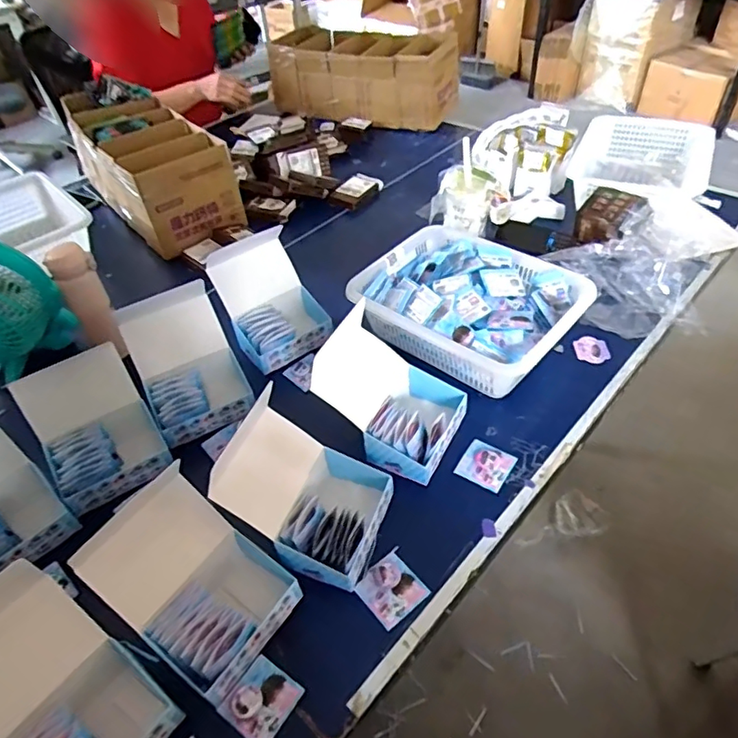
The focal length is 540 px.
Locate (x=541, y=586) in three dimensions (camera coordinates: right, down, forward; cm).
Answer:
(43.5, 55.0, 136.3)

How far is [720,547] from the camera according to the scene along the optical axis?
137.9 cm

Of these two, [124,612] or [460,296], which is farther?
[460,296]

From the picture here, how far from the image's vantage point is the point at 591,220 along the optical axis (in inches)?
43.23

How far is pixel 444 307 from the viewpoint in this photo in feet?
2.776

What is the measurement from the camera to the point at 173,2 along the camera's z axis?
1835 millimetres

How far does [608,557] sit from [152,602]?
1.317m

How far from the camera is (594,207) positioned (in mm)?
1095

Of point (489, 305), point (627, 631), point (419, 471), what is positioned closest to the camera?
point (419, 471)

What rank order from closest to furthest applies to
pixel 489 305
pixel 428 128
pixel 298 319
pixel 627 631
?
1. pixel 489 305
2. pixel 298 319
3. pixel 627 631
4. pixel 428 128

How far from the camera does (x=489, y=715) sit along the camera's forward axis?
119.3cm

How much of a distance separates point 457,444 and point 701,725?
898mm

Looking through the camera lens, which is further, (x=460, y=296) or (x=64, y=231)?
(x=64, y=231)

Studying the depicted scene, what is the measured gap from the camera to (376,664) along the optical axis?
0.601 metres

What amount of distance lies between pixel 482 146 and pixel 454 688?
1294 mm

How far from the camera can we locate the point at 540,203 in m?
1.238

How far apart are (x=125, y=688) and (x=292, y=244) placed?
0.954 meters

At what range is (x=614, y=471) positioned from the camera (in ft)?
5.087

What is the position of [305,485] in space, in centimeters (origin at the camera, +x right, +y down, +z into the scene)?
(-8.1, 14.9, 68.8)

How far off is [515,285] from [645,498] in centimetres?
92.6

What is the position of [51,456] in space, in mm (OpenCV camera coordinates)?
(-448, 123, 755)

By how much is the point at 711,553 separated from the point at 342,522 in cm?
120.1

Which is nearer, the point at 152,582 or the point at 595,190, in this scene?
the point at 152,582
